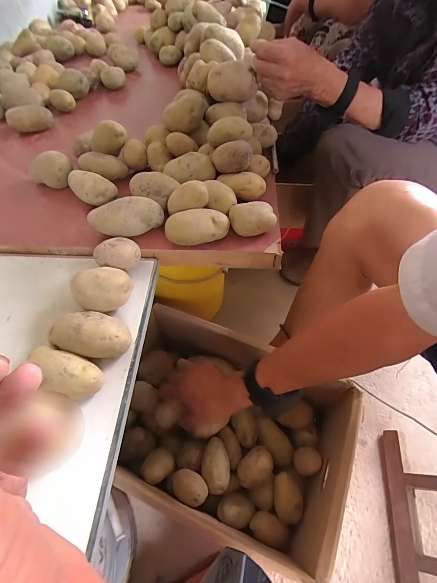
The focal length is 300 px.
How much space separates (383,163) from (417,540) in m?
0.711

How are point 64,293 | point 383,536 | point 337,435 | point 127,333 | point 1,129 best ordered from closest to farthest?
point 127,333 → point 64,293 → point 337,435 → point 383,536 → point 1,129

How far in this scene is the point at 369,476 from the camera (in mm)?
634

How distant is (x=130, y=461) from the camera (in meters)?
0.549

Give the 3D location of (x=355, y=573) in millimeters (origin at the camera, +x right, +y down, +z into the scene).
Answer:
(248, 511, 540)

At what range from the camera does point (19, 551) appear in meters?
0.090

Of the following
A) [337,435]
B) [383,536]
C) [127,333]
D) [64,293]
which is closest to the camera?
[127,333]

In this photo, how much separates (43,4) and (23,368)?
4.790ft

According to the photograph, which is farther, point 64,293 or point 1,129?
point 1,129

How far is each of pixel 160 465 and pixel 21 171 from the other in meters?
0.601

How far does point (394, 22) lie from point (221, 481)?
0.925m

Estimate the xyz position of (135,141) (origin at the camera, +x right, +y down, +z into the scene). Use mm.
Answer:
(-145, -262, 523)

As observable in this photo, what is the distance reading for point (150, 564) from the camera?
21.61 inches

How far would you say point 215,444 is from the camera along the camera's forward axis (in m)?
0.526

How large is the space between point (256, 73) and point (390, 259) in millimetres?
372

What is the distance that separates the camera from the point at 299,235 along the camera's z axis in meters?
0.906

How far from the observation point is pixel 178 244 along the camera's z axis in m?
0.432

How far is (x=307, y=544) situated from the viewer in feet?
1.476

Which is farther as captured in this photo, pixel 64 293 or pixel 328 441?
pixel 328 441

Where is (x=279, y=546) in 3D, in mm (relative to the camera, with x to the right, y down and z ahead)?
(100, 414, 484)

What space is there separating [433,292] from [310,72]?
1.430 ft

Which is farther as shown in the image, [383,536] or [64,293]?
[383,536]

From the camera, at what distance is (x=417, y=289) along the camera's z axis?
0.274 metres
